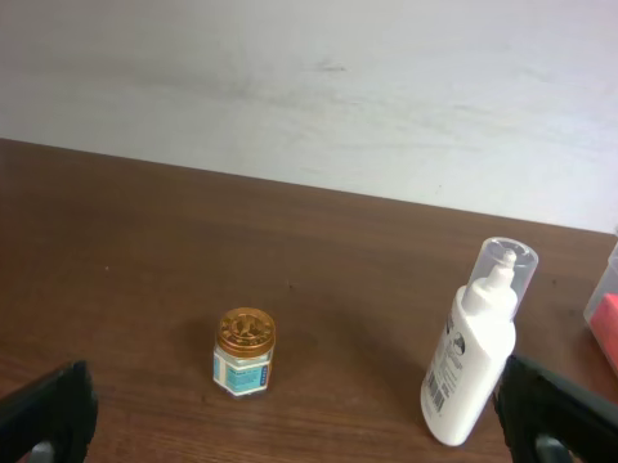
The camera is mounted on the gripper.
How far from the spot at [71, 241] is the spot at [215, 125] (mm)? Number only.
273
The spot at [215, 125] and the spot at [586, 327]: which one is nearer to the camera?
spot at [586, 327]
Estimate, in the real 3D scene, the distance from the spot at [586, 327] to the spot at [292, 252]. (Unit: mm) Number only.
305
distance camera the spot at [292, 252]
(Unit: mm) Number only.
468
